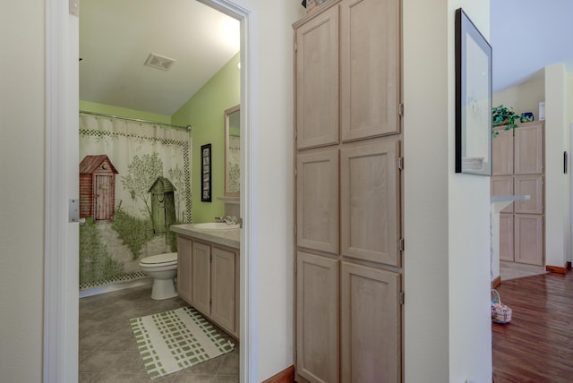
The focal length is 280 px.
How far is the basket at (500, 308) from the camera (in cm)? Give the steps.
Endpoints: (495, 289), (495, 323)
True size ~ 29.7 cm
Size in pixels = 323 - 289 = 34 px
Depth = focal length * true size / size in pixels = 280 * 29.7 / 34 = 244.6 cm
